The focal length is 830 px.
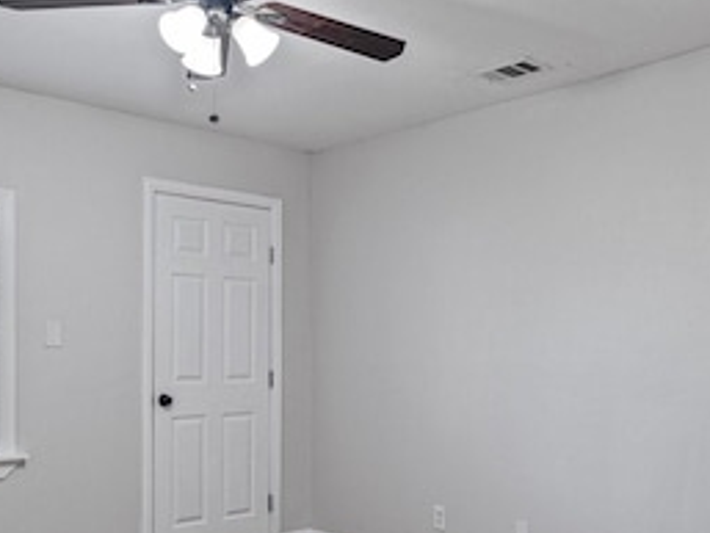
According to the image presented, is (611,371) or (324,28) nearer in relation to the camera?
(324,28)

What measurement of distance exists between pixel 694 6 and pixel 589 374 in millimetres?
1691

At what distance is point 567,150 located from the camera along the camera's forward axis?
417cm

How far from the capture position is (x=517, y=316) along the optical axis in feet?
14.2

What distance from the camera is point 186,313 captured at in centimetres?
504

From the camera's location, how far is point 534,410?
4200 mm

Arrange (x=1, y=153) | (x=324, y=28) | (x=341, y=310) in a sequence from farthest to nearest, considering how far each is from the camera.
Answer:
1. (x=341, y=310)
2. (x=1, y=153)
3. (x=324, y=28)

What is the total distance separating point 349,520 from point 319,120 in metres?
2.49

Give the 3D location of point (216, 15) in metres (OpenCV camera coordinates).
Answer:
(-0.43, -0.78, 2.74)

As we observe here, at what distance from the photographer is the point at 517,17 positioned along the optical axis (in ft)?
11.1

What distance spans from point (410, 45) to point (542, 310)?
147cm

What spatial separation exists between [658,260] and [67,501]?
3.28 meters

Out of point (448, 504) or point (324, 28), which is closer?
point (324, 28)

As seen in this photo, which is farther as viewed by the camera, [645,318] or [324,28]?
[645,318]

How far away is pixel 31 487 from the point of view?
4.34 metres

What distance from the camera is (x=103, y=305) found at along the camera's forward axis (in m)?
4.70

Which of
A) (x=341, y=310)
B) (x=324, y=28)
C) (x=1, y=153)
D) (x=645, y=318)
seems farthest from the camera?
(x=341, y=310)

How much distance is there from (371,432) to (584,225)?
193 centimetres

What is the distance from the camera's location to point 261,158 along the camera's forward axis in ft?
17.9

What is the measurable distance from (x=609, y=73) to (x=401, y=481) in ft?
8.39

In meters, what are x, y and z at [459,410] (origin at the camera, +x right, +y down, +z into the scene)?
(0.60, 0.82, 4.60)

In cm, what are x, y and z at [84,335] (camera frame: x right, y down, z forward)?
(-147, 39, 461)

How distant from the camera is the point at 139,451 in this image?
4.73 m
